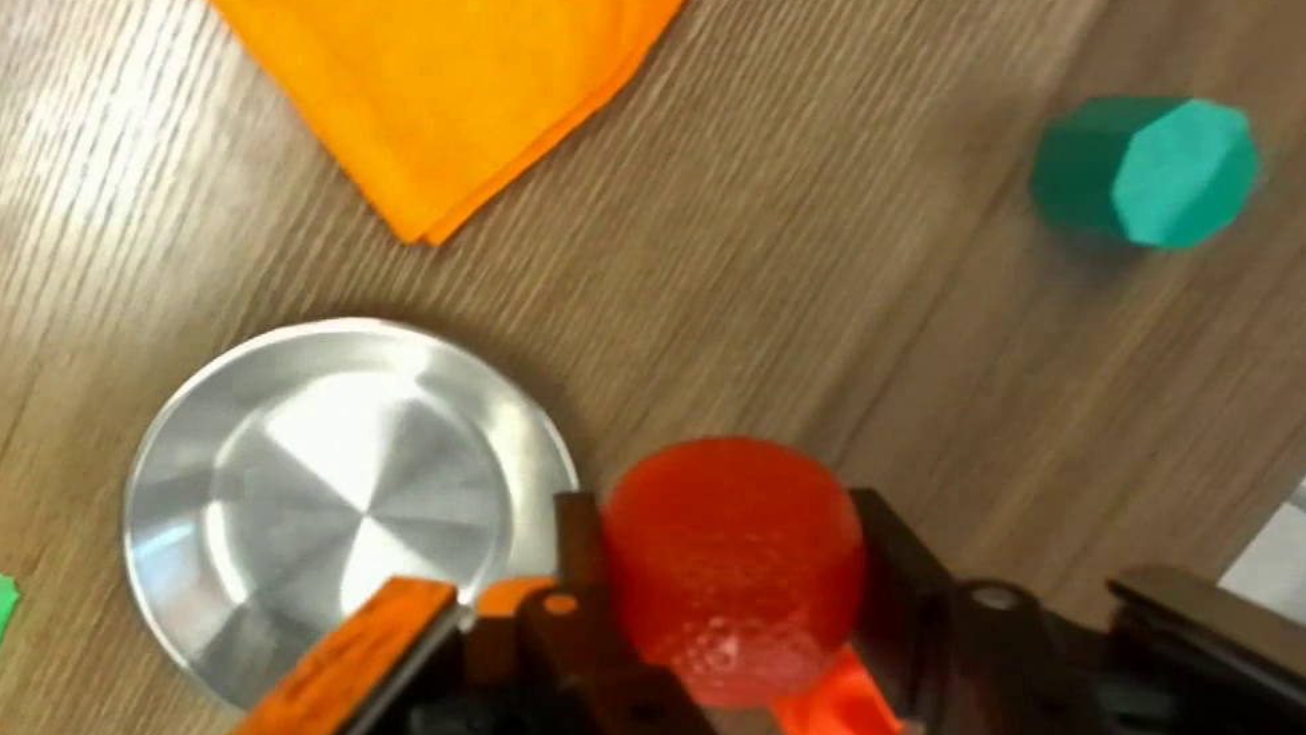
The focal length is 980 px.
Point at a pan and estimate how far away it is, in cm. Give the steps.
Pixel: (338, 479)
Endpoints: (129, 578), (529, 397)
Size in pixels = √((529 - 129)² + (578 - 397)²) = 439 px
True size ≈ 13.2 cm
Distance = focal length · true size / size in pixels = 980 · 13.2 / 439 = 29.5 cm
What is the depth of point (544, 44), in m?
0.27
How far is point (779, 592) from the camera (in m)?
0.14
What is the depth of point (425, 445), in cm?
30.9
